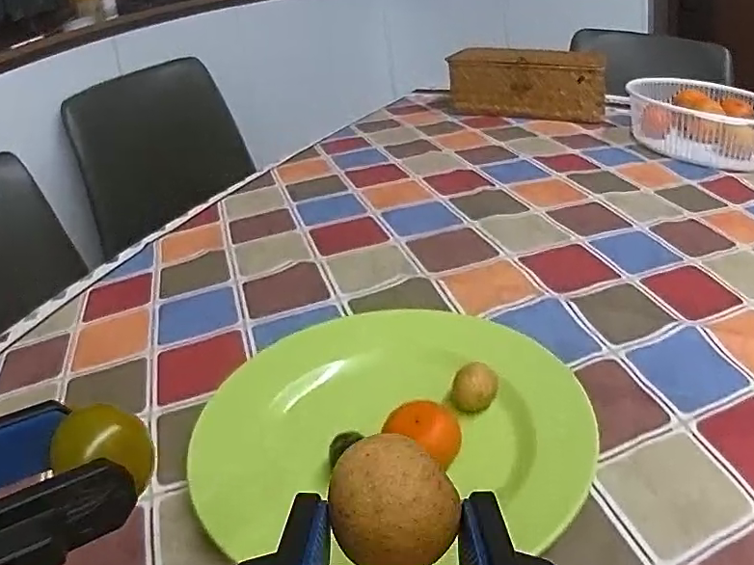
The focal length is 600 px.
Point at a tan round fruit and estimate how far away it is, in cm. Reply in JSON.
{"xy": [392, 500], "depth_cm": 11.2}
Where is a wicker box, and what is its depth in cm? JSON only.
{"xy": [489, 83], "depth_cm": 88.0}
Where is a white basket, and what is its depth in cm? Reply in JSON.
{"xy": [686, 135], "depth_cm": 66.2}
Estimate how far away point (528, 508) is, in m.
0.267
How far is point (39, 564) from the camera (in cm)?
10.0
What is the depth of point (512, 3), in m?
1.682
